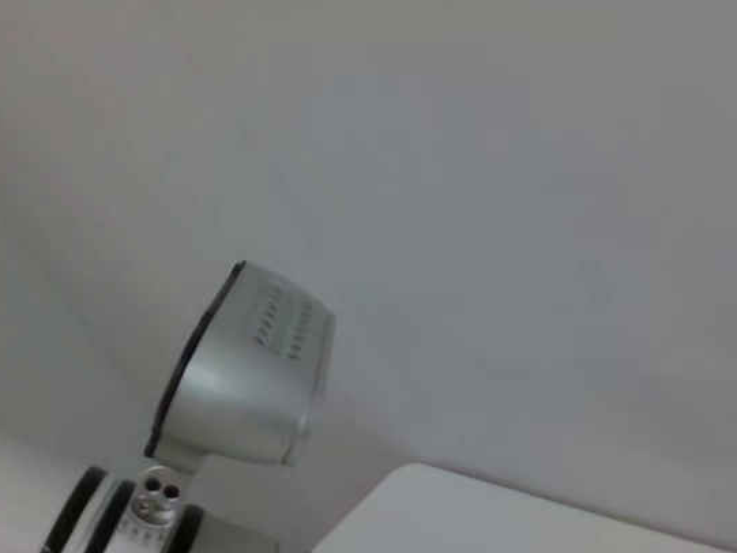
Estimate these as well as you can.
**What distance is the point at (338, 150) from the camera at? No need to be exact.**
482 mm

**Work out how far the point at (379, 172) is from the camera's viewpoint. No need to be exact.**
475 mm

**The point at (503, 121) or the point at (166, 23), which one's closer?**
the point at (503, 121)

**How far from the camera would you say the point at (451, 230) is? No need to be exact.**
472 mm

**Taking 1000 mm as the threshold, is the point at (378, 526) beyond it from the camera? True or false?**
false

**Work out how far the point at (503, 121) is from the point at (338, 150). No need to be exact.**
123 mm

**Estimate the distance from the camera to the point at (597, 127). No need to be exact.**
356 mm

